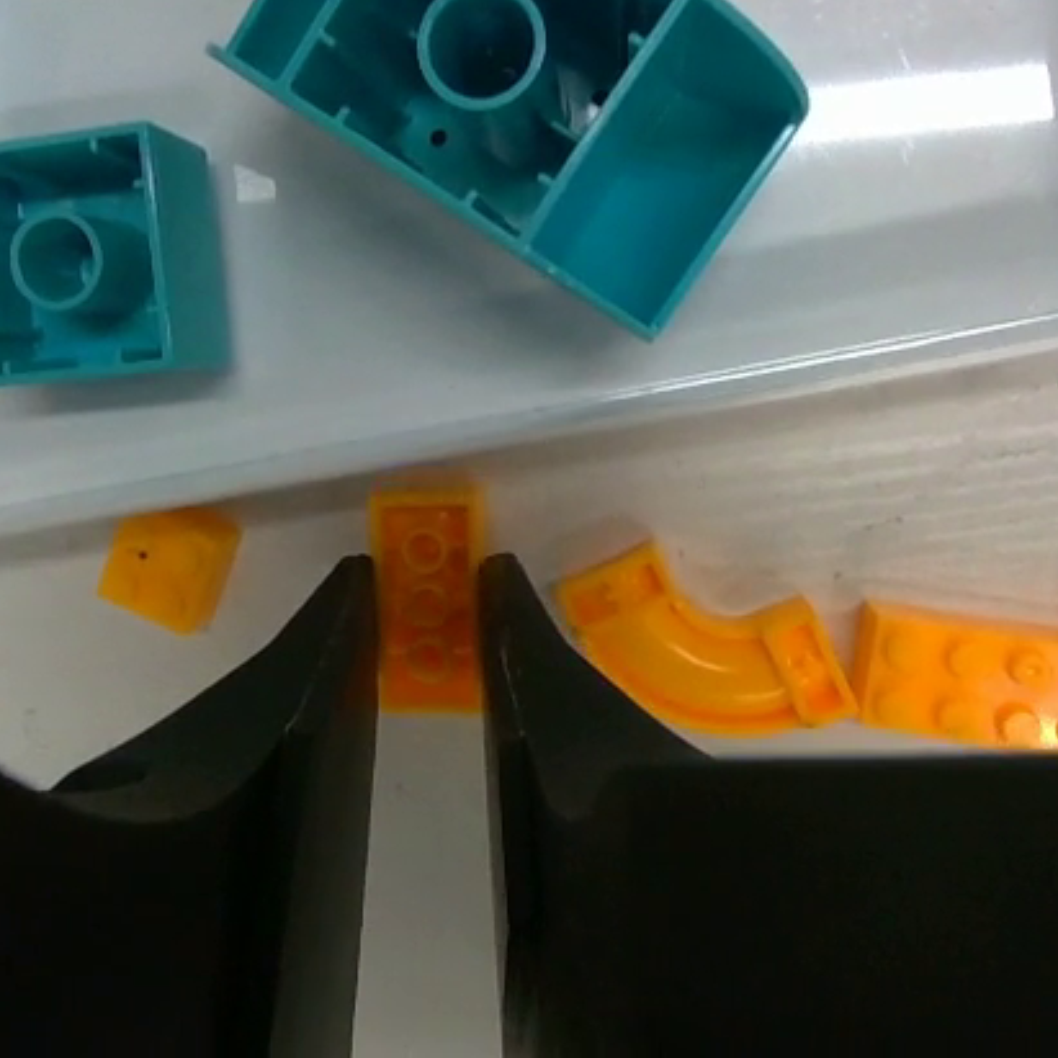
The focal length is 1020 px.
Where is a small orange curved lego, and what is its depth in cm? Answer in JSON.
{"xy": [758, 673], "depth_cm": 14.2}
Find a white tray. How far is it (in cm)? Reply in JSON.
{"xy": [997, 1], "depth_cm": 13.2}
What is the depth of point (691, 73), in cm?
11.0
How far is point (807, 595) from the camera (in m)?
0.146
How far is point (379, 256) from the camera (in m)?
0.148
